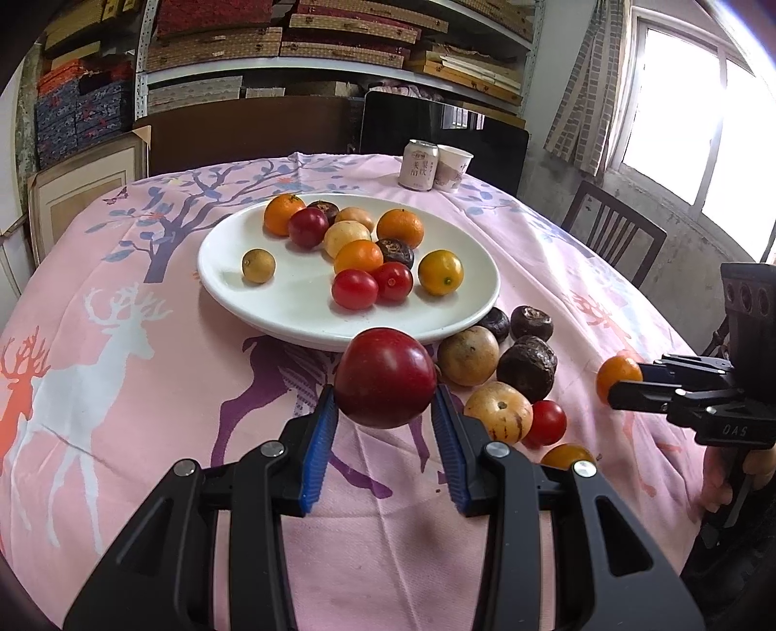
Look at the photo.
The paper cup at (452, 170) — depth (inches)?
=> roughly 19.6 inches
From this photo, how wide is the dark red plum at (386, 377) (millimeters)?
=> roughly 37 millimeters
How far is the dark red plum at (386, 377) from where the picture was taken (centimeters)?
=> roughly 10.2 centimeters
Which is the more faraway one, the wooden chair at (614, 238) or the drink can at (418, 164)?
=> the wooden chair
